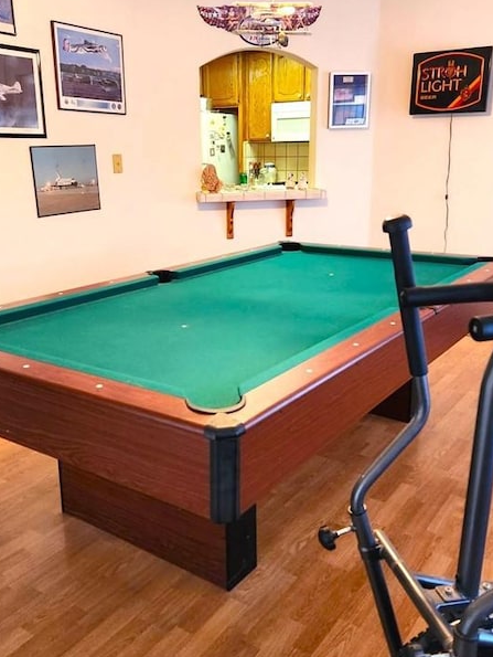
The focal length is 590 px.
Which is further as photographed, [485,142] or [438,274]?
[485,142]

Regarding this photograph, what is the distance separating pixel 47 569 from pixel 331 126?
3.96 metres

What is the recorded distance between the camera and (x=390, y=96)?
4707 mm

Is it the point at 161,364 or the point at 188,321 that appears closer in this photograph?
the point at 161,364

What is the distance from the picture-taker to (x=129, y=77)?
4182 millimetres

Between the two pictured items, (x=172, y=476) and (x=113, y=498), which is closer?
(x=172, y=476)

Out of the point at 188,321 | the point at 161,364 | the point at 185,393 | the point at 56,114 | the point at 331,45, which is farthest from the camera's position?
the point at 331,45

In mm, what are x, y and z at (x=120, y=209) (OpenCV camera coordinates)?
(-904, -855, 4269)

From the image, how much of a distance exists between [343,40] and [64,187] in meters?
2.46

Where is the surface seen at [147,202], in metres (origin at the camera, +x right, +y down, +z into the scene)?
(-0.74, -0.94, 4.45)

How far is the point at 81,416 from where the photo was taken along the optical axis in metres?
1.33

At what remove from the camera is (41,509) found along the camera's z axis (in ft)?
7.28

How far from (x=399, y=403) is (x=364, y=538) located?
75.4 inches

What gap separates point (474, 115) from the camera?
4.39m

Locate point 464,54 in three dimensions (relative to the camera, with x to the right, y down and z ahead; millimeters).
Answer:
(1559, -1953, 4288)

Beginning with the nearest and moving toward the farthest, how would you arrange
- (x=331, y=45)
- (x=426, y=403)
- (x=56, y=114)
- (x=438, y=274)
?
1. (x=426, y=403)
2. (x=438, y=274)
3. (x=56, y=114)
4. (x=331, y=45)

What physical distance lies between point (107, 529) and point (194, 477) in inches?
42.1

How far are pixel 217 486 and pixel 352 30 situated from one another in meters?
4.42

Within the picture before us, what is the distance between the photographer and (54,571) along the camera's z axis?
6.14ft

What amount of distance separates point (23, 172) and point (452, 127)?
3084mm

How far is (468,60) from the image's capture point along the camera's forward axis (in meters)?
4.28

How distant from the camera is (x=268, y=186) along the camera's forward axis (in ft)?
16.7

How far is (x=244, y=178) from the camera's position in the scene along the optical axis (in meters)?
6.12
